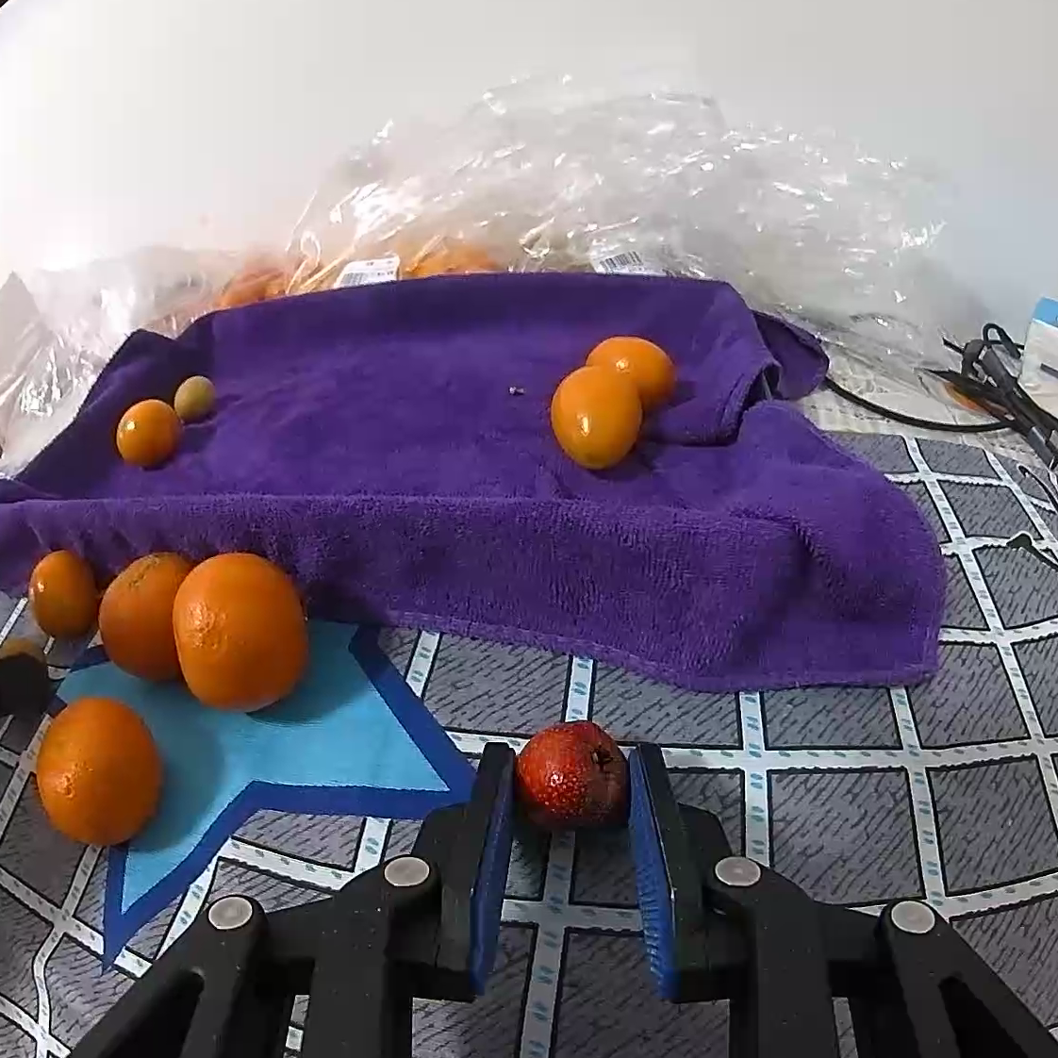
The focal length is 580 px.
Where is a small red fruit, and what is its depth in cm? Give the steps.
Pixel: (572, 773)
Edges: (567, 722), (575, 827)
Size in pixels = √((575 − 567)² + (827 − 722)²) = 105 px
True size ≈ 2.1 cm
Depth = focal length × true size / size in pixels = 580 × 2.1 / 105 = 11.6 cm
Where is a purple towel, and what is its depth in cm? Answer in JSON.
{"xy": [369, 450], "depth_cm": 21.2}
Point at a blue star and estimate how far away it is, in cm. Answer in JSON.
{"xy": [353, 744], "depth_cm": 13.5}
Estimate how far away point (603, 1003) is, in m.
0.093
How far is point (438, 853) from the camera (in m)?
0.084
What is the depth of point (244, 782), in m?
0.127
